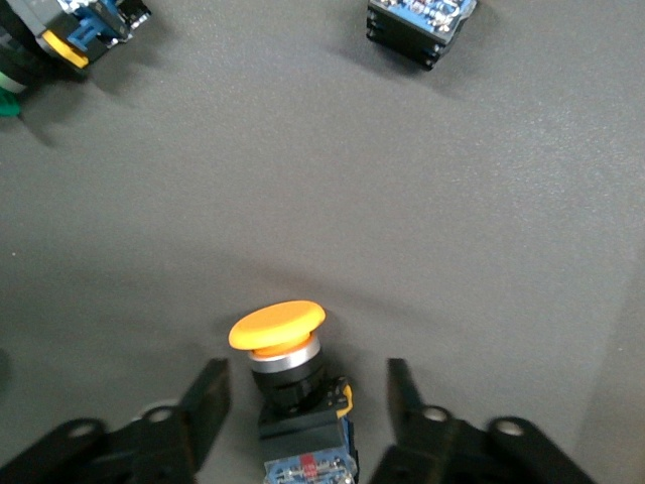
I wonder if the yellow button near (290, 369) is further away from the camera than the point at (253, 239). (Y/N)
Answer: N
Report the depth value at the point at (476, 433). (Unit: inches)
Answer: The distance between the lens and the point at (476, 433) is 4.3 in.
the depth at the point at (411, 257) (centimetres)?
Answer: The range from the camera to the point at (411, 257) is 17.4 cm.
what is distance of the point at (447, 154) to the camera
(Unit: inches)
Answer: The camera sees the point at (447, 154) at a depth of 6.7 in.
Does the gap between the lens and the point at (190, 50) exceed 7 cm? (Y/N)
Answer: Y
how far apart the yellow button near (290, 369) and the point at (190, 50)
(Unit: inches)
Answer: From the yellow button near (290, 369) to the point at (190, 50) it is 5.6 in.
